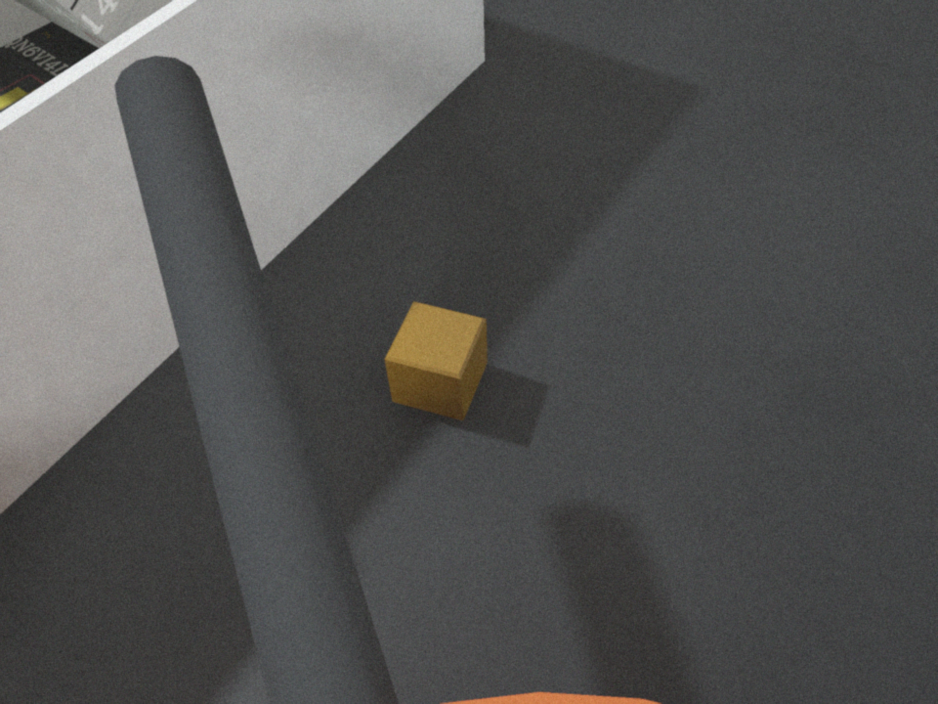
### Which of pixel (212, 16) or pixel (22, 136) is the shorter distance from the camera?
pixel (22, 136)

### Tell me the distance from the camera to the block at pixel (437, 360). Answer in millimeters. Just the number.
299

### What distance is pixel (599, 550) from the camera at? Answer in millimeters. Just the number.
284

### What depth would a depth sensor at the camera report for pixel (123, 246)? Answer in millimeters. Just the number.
296

